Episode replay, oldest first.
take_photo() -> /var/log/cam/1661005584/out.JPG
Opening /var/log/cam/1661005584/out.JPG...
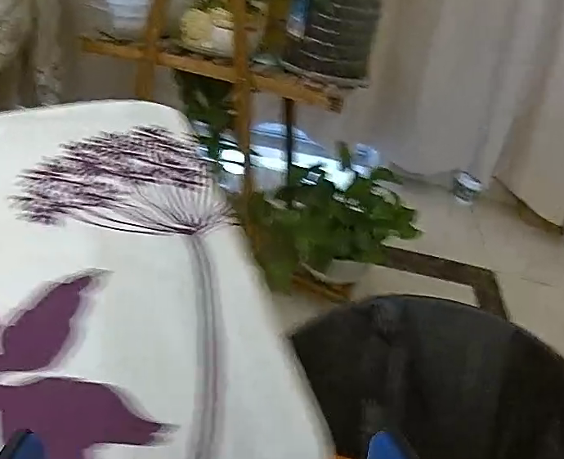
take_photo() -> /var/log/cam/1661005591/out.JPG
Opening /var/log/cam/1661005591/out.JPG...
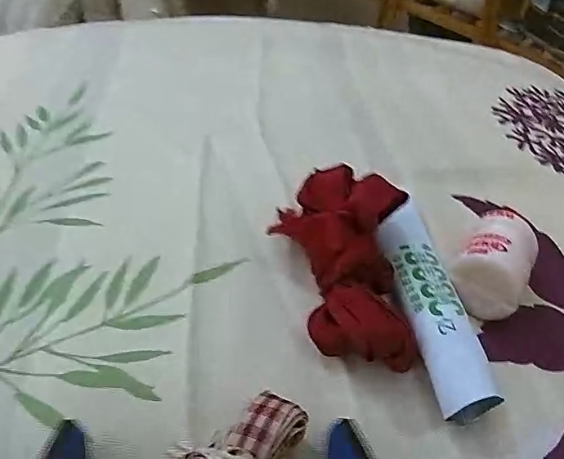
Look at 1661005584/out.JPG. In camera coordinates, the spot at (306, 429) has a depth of 167mm.
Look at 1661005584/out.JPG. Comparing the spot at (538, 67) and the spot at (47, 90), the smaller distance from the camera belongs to the spot at (47, 90).
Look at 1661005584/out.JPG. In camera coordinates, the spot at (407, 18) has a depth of 1402mm.
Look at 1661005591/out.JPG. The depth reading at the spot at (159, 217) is 177mm.
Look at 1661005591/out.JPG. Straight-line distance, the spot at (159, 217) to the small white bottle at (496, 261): 116mm.
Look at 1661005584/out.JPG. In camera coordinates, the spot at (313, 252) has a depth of 918mm.
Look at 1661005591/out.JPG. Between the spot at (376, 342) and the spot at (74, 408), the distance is 83mm.
